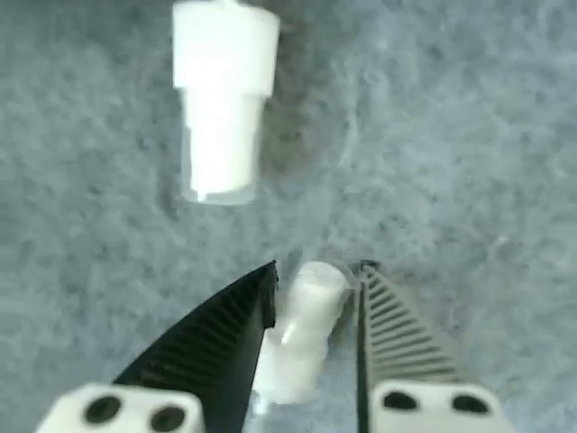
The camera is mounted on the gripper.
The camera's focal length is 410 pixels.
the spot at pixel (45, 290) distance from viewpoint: 13.8 cm
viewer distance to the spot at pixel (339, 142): 11.0 cm
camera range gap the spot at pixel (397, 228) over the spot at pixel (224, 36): 3.8 cm
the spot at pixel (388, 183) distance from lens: 11.3 cm
